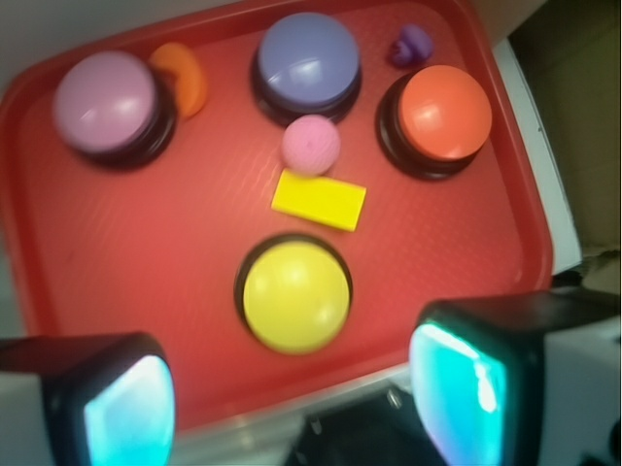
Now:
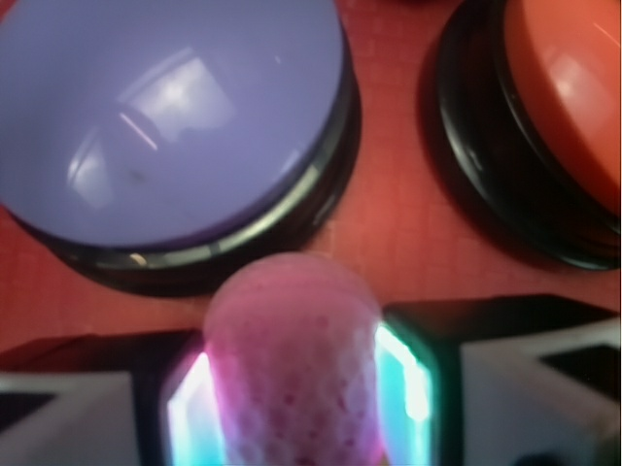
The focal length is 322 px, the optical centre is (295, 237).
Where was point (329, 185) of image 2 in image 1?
[338, 110]
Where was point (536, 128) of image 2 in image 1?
[398, 115]
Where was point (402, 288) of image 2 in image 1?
[348, 154]
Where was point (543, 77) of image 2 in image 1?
[402, 101]
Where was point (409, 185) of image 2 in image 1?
[364, 126]
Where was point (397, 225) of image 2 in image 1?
[355, 136]
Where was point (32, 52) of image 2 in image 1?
[283, 46]
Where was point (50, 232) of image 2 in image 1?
[274, 89]
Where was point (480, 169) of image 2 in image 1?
[384, 125]
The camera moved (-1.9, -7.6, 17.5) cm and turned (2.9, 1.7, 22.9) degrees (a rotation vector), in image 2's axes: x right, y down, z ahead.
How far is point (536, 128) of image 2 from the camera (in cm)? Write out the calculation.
Match in image 1: (398, 115)
Lens distortion: too large to triangulate
Estimated depth ≈ 6.0 cm
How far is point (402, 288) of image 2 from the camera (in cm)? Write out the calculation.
Match in image 1: (348, 154)
Lens distortion: small
Corrected for the turn = (348, 154) rotated by (-2.9, -1.7, -22.9) degrees = (305, 159)
Disparity in y = 159 - 288 = -129 px
Pixels from centre = 159 - 237 = -78 px
Depth = (focal length × move down - pixels from centre × move ahead) / disparity = (322 × (-7.6) - (-78) × 17.5) / (-129) = (-2447.2 - (-1365)) / (-129) = -1082.2 / (-129) = 8.4 cm
